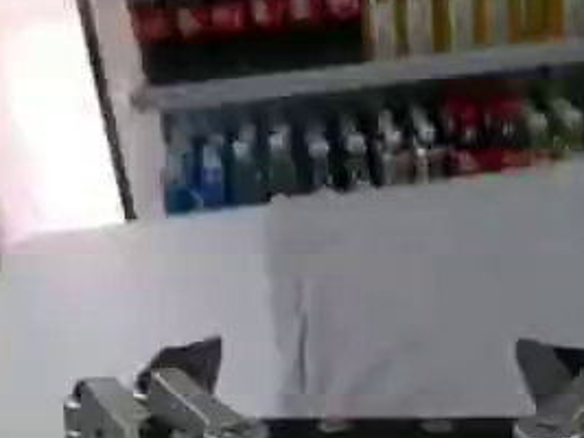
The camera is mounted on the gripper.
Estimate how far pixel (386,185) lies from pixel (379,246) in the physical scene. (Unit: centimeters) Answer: Looks like 91.9 cm.
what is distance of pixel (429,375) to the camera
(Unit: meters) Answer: Around 0.392 m.
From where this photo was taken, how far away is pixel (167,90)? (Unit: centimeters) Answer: 136.1 cm or so.
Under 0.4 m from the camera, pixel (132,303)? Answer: nope
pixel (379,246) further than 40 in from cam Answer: nope
